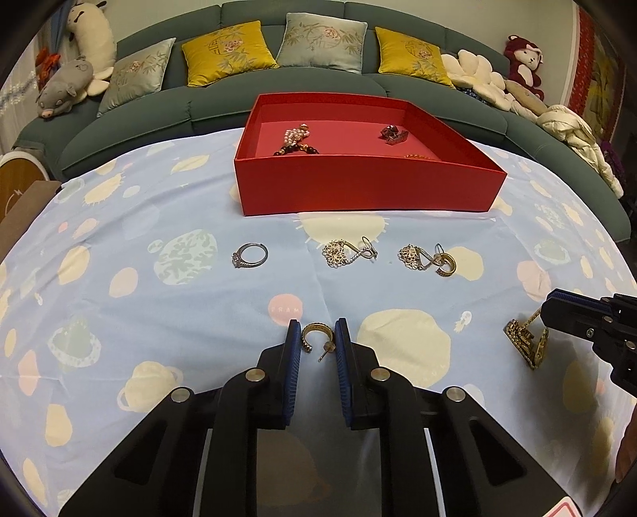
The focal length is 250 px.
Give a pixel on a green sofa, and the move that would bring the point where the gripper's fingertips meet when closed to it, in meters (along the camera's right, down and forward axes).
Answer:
(160,119), offset (-0.554, -0.549, 0.477)

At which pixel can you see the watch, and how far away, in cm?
(525,343), 11.9 cm

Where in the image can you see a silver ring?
[250,254]

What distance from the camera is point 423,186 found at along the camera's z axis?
178mm

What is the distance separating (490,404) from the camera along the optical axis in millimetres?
98

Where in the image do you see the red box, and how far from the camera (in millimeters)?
(366,191), 178 millimeters

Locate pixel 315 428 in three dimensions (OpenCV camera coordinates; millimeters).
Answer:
(-2, 74, 96)

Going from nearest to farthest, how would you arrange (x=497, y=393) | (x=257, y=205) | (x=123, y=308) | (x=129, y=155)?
1. (x=497, y=393)
2. (x=123, y=308)
3. (x=257, y=205)
4. (x=129, y=155)

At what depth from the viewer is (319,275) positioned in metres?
0.15

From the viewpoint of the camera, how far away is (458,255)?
0.549 ft

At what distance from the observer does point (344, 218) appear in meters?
0.18

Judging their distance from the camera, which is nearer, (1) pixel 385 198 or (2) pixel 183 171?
(1) pixel 385 198

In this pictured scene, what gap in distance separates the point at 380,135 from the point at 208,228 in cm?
27.1

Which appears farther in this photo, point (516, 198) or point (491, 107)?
point (491, 107)

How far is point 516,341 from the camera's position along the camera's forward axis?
12.1 cm

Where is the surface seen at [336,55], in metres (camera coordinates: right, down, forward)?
(0.076, -0.984, 0.831)

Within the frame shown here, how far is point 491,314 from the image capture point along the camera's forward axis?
0.14 m

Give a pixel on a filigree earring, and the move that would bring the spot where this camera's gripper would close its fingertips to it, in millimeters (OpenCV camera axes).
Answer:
[346,252], offset (18, -45, 33)

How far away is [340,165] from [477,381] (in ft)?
0.53

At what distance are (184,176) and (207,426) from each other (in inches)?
9.71

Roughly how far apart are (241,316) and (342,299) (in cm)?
5.8

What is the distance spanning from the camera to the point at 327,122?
328mm

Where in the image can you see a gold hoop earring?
[315, 335]
